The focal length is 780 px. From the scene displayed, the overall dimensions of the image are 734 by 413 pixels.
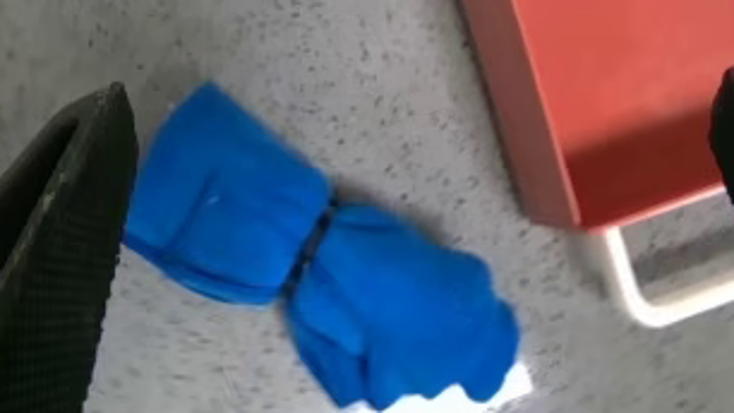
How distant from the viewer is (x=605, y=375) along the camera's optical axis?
14.52 inches

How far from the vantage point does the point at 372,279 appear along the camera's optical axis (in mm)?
297

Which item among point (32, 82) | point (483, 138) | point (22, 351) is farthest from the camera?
point (483, 138)

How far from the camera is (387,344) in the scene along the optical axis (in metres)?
0.302

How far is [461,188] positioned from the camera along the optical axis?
0.360 m

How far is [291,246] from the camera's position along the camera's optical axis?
30.0cm

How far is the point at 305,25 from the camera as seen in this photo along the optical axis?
35.0cm

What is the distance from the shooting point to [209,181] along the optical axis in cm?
29.6

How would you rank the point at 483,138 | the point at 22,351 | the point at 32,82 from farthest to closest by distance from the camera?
the point at 483,138 → the point at 32,82 → the point at 22,351

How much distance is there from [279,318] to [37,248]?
0.264 m

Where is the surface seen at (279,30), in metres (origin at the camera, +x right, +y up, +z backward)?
(-0.040, 0.081, -0.348)

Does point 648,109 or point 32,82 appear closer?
point 32,82

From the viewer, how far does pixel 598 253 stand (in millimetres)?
369

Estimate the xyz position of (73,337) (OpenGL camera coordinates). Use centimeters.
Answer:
(-3.6, -1.6, -9.6)

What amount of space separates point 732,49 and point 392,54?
17.0cm

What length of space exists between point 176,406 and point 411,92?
17.3cm

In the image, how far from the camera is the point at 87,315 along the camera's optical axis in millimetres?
100

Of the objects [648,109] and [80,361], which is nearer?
[80,361]

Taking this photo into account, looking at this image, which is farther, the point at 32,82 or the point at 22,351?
the point at 32,82

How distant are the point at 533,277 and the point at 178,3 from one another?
20.5cm

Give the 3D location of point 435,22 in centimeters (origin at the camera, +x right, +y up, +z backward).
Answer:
(3.2, 8.7, -35.9)

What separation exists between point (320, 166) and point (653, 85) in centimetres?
16.5

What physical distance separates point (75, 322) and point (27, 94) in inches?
10.51
